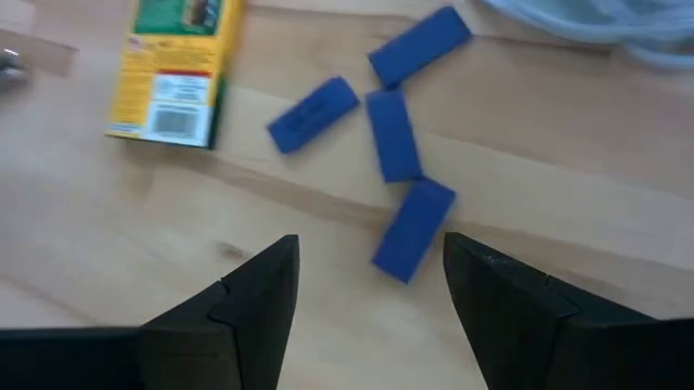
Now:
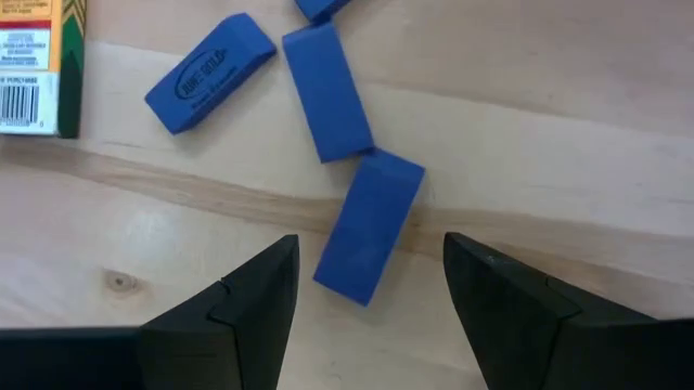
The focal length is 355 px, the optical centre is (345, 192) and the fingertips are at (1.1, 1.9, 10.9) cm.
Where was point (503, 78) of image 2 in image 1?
[518, 136]
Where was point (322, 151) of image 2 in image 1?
[386, 175]
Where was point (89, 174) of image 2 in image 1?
[221, 176]
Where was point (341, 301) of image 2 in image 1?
[389, 280]
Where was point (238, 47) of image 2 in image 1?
[333, 99]
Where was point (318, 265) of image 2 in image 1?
[376, 253]
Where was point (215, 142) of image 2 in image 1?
[310, 161]
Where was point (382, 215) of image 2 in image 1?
[423, 222]
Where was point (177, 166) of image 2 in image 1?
[282, 176]
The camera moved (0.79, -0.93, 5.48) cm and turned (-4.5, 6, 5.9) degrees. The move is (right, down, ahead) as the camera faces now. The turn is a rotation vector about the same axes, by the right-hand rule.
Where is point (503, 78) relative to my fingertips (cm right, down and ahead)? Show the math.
Match in image 1: (518, 136)
Lens distortion: small
Corrected for the turn = (518, 136) rotated by (4.5, -6, -5.9) degrees = (469, 95)
Shift in x = 469 - 503 = -34 px
Pixels from centre = 469 - 345 = 124 px
Depth = (focal length * move right - pixels from centre * move ahead) / shift = (355 * 0.79 - 124 * 5.48) / (-34) = (280.45 - 679.52) / (-34) = -399.07 / (-34) = 11.7 cm
Right of the camera = (x - centre x) * depth / focal length = (503 - 345) * 11.7 / 355 = 5.2 cm
Down from the camera = (y - centre y) * depth / focal length = (78 - 192) * 11.7 / 355 = -3.8 cm
Offset = (right, down, depth) - fingertips = (5.2, -3.8, 11.7) - (1.1, 1.9, 10.9) = (4.1, -5.7, 0.8) cm
Between the fingers? no
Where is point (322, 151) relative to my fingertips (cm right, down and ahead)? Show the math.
Match in image 1: (386, 175)
Lens distortion: small
Corrected for the turn = (386, 175) rotated by (4.5, -6, -5.9) degrees = (345, 145)
Shift in x = 345 - 322 = 23 px
Pixels from centre = 345 - 345 = 0 px
Depth = (focal length * move right - pixels from centre * move ahead) / shift = (355 * 0.79 - 0 * 5.48) / 23 = (280.45 - 0) / 23 = 280.45 / 23 = 12.2 cm
Right of the camera = (x - centre x) * depth / focal length = (322 - 345) * 12.2 / 355 = -0.8 cm
Down from the camera = (y - centre y) * depth / focal length = (151 - 192) * 12.2 / 355 = -1.4 cm
Offset = (right, down, depth) - fingertips = (-0.8, -1.4, 12.2) - (1.1, 1.9, 10.9) = (-1.9, -3.3, 1.3) cm
Between the fingers? no
